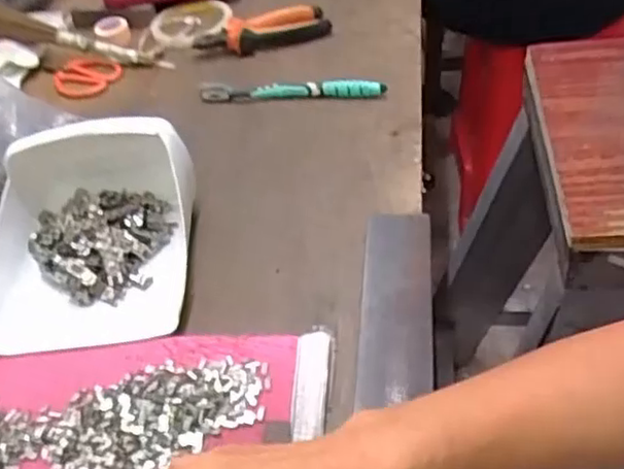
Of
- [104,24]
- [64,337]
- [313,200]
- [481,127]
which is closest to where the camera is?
[64,337]

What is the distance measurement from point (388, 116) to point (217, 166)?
0.169 metres

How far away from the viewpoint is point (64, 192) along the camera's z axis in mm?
606

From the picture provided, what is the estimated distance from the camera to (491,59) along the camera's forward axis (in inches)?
49.16

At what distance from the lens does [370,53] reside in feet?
2.526

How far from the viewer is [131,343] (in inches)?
19.11

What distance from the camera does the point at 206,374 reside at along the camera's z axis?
45.4cm

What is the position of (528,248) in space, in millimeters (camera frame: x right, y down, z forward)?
(303, 20, 975)

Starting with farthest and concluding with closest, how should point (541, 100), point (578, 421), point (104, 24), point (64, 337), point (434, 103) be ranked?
point (434, 103)
point (104, 24)
point (541, 100)
point (64, 337)
point (578, 421)

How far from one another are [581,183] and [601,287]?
9.1 cm

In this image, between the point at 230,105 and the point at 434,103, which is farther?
the point at 434,103

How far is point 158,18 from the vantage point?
822 mm

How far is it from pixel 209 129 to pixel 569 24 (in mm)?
807

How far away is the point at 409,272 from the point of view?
1.663 feet

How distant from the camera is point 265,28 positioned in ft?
2.495

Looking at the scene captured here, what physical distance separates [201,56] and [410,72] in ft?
0.759

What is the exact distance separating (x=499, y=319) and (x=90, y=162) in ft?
2.516

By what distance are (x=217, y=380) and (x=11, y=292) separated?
0.605 ft

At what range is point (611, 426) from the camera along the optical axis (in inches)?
13.95

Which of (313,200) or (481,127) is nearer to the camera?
(313,200)

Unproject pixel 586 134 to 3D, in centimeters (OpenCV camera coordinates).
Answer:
(25.7, -9.4, 65.4)

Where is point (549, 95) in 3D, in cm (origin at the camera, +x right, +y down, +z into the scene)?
(23.7, -13.9, 69.7)

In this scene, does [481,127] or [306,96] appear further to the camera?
[481,127]
